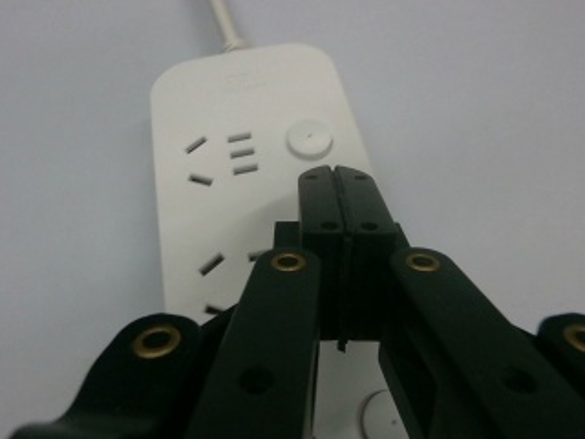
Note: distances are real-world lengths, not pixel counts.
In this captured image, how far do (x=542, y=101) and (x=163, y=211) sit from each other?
16.9 centimetres

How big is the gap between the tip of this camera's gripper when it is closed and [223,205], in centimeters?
3.9

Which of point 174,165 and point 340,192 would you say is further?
point 174,165

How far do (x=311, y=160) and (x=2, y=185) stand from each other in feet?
0.447

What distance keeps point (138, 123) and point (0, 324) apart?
96 millimetres

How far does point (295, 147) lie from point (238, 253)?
0.129 feet

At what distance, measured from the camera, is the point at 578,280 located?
0.138 meters

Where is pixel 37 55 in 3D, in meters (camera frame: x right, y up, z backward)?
(-0.131, 0.084, -0.207)

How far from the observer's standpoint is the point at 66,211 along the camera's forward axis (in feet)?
0.539

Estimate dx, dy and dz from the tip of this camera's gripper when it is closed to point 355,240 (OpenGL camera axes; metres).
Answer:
(0.000, -0.002, 0.029)

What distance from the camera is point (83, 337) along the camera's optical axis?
0.461 ft

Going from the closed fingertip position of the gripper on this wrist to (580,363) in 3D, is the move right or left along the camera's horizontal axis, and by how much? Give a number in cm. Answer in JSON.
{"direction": "right", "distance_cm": 2.8}

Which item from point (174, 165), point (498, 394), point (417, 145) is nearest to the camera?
point (498, 394)

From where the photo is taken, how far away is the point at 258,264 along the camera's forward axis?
76 mm

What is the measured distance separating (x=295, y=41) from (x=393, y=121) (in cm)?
6.9

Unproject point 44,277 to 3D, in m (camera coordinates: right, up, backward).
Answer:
(-0.093, -0.022, -0.152)

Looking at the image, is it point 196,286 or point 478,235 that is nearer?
point 196,286

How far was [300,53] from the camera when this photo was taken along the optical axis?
15.1cm

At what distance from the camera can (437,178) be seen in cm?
16.0

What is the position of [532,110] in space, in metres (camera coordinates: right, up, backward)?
(0.108, 0.049, -0.173)

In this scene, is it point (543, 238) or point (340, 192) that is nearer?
point (340, 192)

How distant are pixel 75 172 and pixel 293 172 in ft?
0.337

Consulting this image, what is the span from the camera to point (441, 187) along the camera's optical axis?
159mm

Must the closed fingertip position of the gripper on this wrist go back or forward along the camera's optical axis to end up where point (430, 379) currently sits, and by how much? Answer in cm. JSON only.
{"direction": "back", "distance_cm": 4.7}

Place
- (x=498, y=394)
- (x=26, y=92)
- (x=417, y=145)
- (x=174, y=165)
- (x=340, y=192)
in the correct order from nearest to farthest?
(x=498, y=394) < (x=340, y=192) < (x=174, y=165) < (x=417, y=145) < (x=26, y=92)

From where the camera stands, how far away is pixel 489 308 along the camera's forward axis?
64 mm

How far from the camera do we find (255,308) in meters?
0.065
